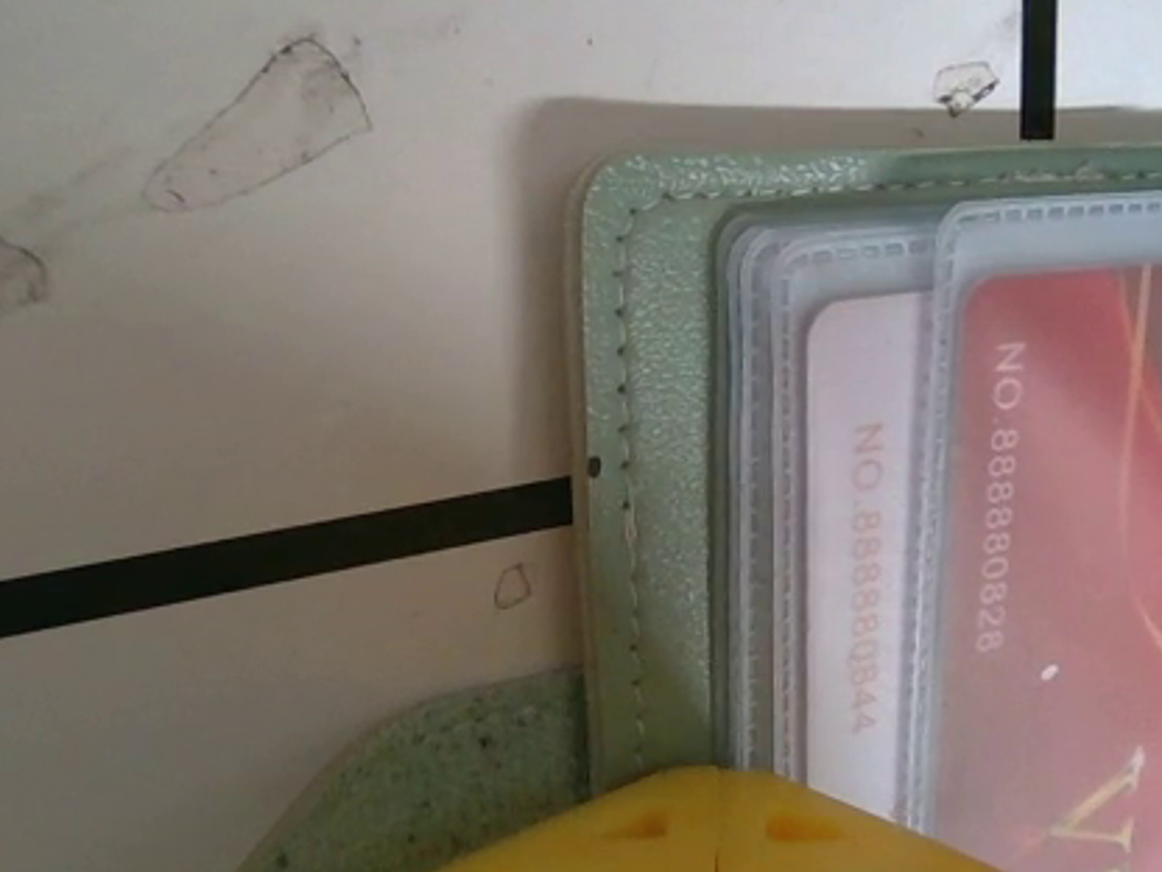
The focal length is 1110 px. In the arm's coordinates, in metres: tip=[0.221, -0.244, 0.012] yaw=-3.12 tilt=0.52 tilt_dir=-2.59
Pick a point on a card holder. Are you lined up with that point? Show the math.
Card holder: pixel (638, 470)
Spot straight below the gripper: (694, 796)
Error right in the image ≈ -0.006 m
Error up in the image ≈ 0.031 m
Image right, in the arm's axes = (cos(yaw), sin(yaw)) = (cos(-3.12), sin(-3.12)) = (-1.000, -0.022)
Image up, in the arm's axes = (-sin(yaw), cos(yaw)) = (0.022, -1.000)
Move = error right × image right + error up × image up = -0.006 × (-1.000, -0.022) + 0.031 × (0.022, -1.000) = (0.007, -0.031) m
Goal = tip + move = (0.221, -0.244) + (0.007, -0.031) = (0.228, -0.275) m
Length of the move = √(0.007² + (-0.031)²) = 0.032 m
Lined up (within 0.02 m)? 0.032 ≥ 0.02, so no
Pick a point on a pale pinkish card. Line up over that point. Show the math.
Pale pinkish card: pixel (853, 554)
Spot straight below the gripper: (694, 796)
Error right in the image ≈ 0.010 m
Error up in the image ≈ 0.024 m
Image right, in the arm's axes = (cos(yaw), sin(yaw)) = (cos(-3.12), sin(-3.12)) = (-1.000, -0.022)
Image up, in the arm's axes = (-sin(yaw), cos(yaw)) = (0.022, -1.000)
Move = error right × image right + error up × image up = 0.010 × (-1.000, -0.022) + 0.024 × (0.022, -1.000) = (-0.009, -0.024) m
Goal = tip + move = (0.221, -0.244) + (-0.009, -0.024) = (0.212, -0.268) m
Length of the move = √((-0.009)² + (-0.024)²) = 0.026 m
Lined up to begin with (within 0.02 m)? 0.026 ≥ 0.02, so no
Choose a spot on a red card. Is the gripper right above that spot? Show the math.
Red card: pixel (1127, 582)
Spot straight below the gripper: (694, 796)
Error right in the image ≈ 0.038 m
Error up in the image ≈ 0.017 m
Image right, in the arm's axes = (cos(yaw), sin(yaw)) = (cos(-3.12), sin(-3.12)) = (-1.000, -0.022)
Image up, in the arm's axes = (-sin(yaw), cos(yaw)) = (0.022, -1.000)
Move = error right × image right + error up × image up = 0.038 × (-1.000, -0.022) + 0.017 × (0.022, -1.000) = (-0.038, -0.018) m
Goal = tip + move = (0.221, -0.244) + (-0.038, -0.018) = (0.183, -0.262) m
Length of the move = √((-0.038)² + (-0.018)²) = 0.042 m
Lined up (within 0.02 m)? 0.042 ≥ 0.02, so no
